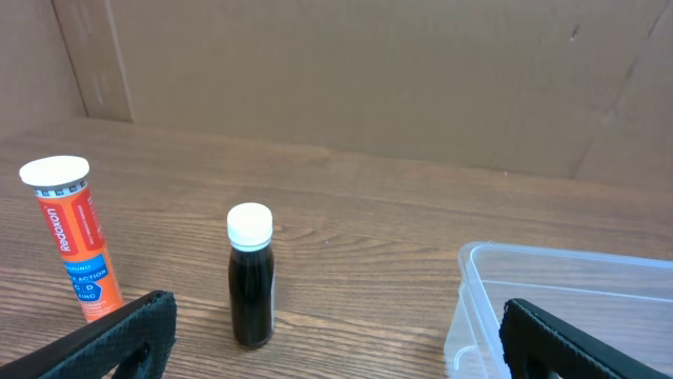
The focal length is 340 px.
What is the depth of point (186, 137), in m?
0.609
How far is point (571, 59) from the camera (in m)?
0.504
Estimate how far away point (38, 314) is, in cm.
27.3
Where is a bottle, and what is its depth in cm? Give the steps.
Location: (248, 217)
Edge pixels: (228, 275), (273, 274)
Span in pixels = sqrt((273 - 228)**2 + (275 - 274)**2) = 45 px
True span ~ 3.1 cm
Distance = focal length * true span / span in pixels = 340 * 3.1 / 45 = 23.4 cm
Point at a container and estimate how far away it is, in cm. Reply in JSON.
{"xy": [606, 291], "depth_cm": 25.7}
